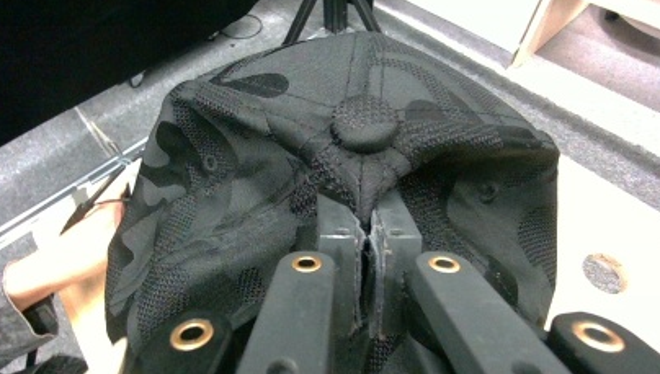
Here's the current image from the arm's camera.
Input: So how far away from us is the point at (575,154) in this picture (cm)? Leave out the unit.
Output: 125.9
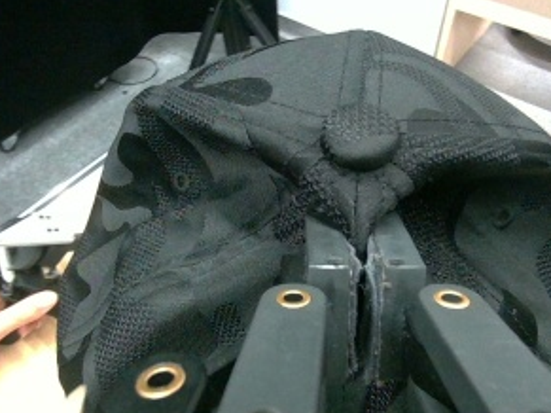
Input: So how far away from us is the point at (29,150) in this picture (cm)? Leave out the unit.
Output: 160.2
